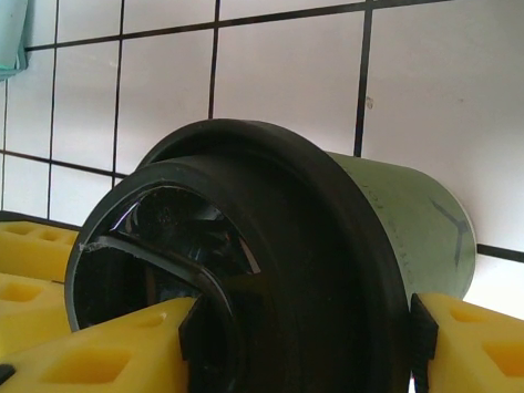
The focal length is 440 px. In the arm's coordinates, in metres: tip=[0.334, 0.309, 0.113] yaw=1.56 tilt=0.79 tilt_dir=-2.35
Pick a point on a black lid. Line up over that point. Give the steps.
Black lid: pixel (309, 266)
Going straight down, the gripper lands at: (307, 319)
Error right in the picture ≈ 0.010 m
Error up in the picture ≈ 0.015 m
Picture right, in the arm's axes = (cos(yaw), sin(yaw)) = (cos(1.56), sin(1.56)) = (0.011, 1.000)
Picture up, in the arm's axes = (-sin(yaw), cos(yaw)) = (-1.000, 0.011)
Move = error right × picture right + error up × picture up = 0.010 × (0.011, 1.000) + 0.015 × (-1.000, 0.011) = (-0.015, 0.010) m
Goal = tip + move = (0.334, 0.309) + (-0.015, 0.010) = (0.319, 0.319) m
Length of the move = √((-0.015)² + 0.010²) = 0.018 m
Already lined up (within 0.02 m)? 0.018 < 0.02, so yes
